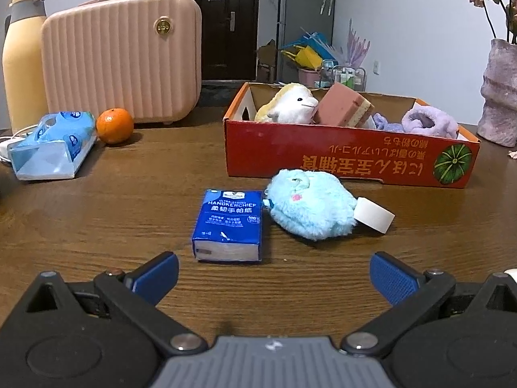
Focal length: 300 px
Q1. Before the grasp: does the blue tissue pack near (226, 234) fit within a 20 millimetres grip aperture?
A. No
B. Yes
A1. A

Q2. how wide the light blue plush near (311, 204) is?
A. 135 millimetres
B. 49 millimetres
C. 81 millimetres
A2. C

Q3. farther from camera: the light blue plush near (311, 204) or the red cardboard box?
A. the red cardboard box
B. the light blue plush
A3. A

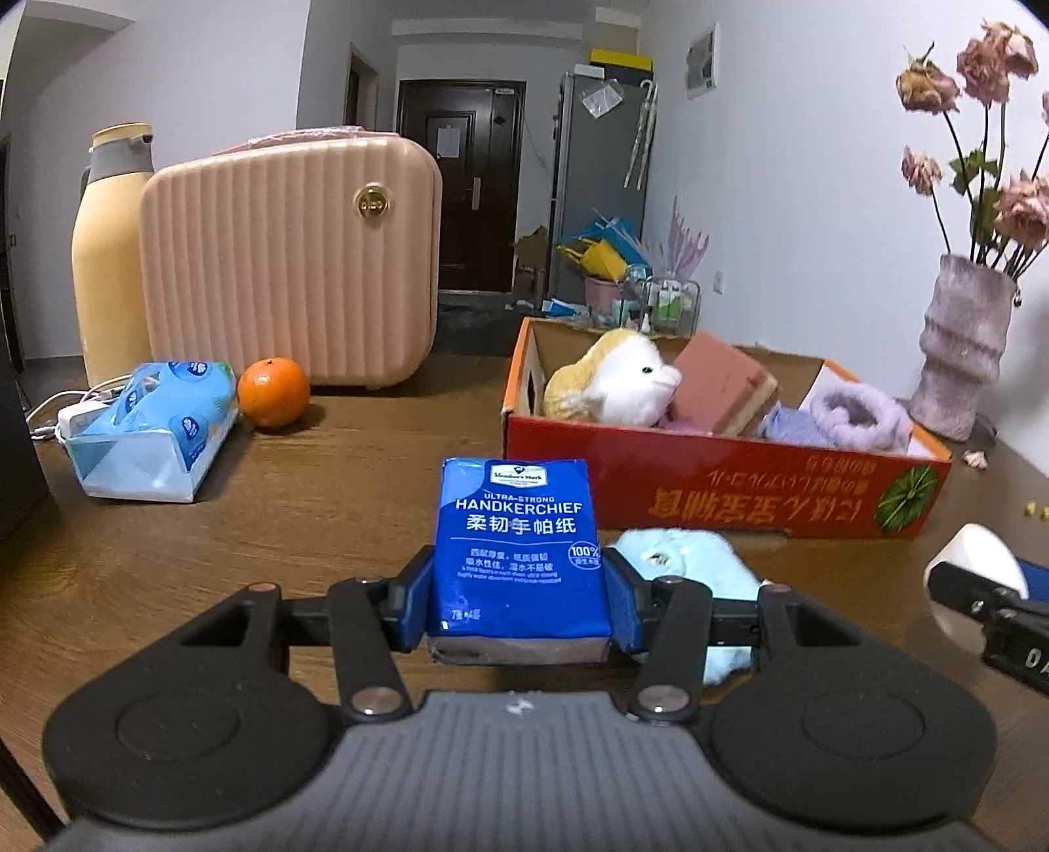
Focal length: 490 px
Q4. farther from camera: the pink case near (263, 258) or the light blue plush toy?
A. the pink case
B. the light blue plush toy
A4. A

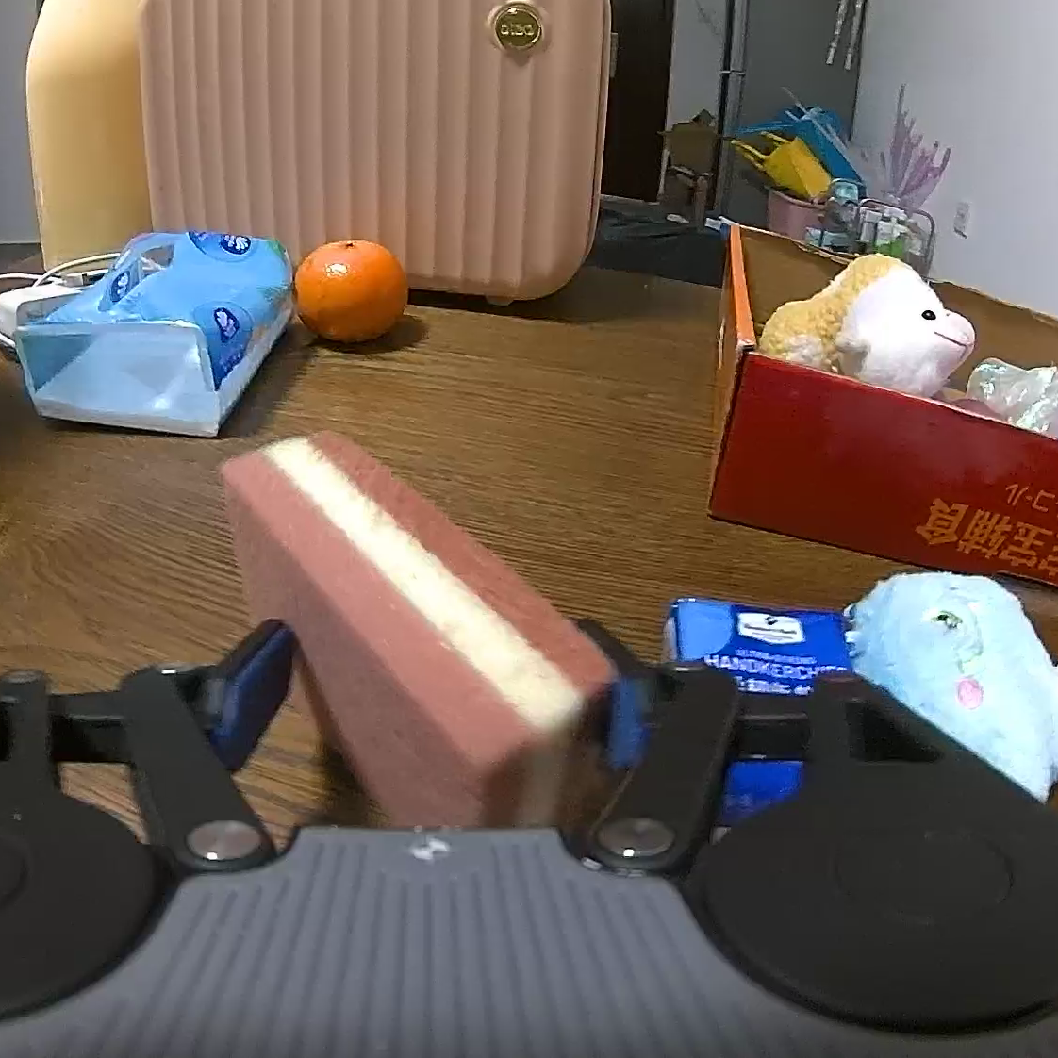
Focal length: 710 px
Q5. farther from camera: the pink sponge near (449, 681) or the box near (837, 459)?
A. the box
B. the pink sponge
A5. A

